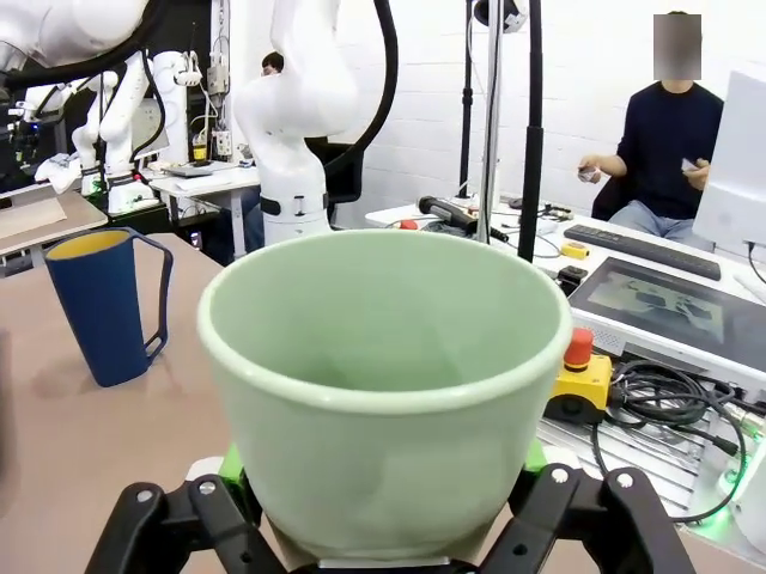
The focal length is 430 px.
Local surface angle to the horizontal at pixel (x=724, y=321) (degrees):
1°
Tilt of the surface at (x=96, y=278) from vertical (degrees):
4°
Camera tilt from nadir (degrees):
66°
